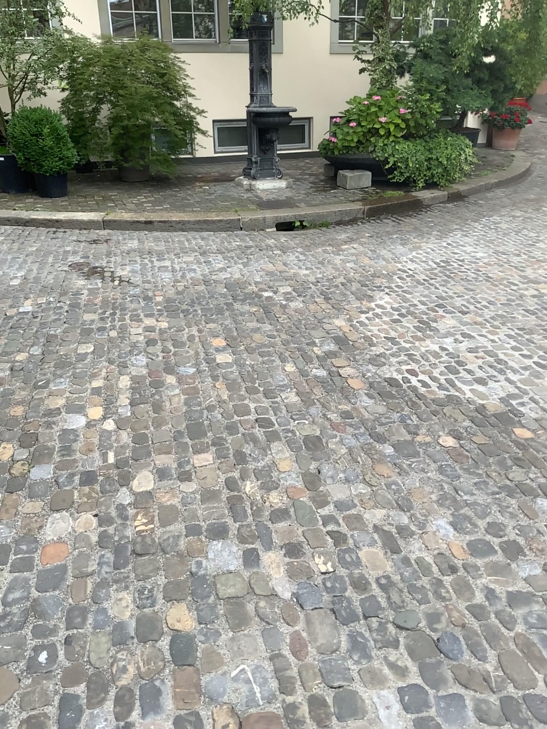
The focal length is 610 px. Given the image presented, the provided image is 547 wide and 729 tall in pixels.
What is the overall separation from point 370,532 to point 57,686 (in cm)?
115

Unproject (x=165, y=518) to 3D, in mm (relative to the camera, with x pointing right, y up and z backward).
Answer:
(-408, -617, -2309)

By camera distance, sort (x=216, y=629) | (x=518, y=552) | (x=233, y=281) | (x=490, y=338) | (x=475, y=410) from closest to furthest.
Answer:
(x=216, y=629), (x=518, y=552), (x=475, y=410), (x=490, y=338), (x=233, y=281)

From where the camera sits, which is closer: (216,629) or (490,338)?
(216,629)

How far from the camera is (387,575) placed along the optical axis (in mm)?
2055

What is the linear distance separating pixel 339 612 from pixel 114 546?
0.82 metres

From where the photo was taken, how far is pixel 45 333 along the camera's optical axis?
3.92m

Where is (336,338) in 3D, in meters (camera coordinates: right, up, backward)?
(0.41, 0.11, -3.91)

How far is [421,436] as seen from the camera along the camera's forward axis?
286cm

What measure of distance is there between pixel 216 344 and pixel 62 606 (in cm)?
210

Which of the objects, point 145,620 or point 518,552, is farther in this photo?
point 518,552

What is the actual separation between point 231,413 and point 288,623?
4.35 ft

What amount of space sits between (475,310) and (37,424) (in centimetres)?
306

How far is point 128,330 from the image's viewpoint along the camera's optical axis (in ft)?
13.1

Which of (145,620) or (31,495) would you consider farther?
(31,495)

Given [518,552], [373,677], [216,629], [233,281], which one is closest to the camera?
[373,677]

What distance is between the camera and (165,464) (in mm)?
2637

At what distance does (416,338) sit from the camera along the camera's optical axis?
391cm

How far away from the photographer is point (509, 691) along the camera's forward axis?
5.50 feet

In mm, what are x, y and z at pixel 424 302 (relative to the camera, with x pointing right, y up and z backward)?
(1141, 410, -4543)

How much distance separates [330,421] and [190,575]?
1.16 metres

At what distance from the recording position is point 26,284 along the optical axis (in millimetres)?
4891

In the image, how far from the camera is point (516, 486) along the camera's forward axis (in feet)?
8.23
